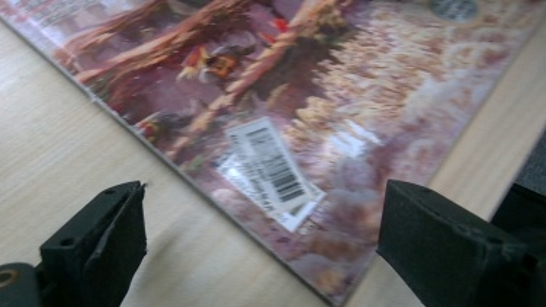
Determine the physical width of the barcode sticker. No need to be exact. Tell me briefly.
The true width of the barcode sticker is 2cm.
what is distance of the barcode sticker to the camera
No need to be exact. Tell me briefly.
From the lens, the barcode sticker is about 12cm away.
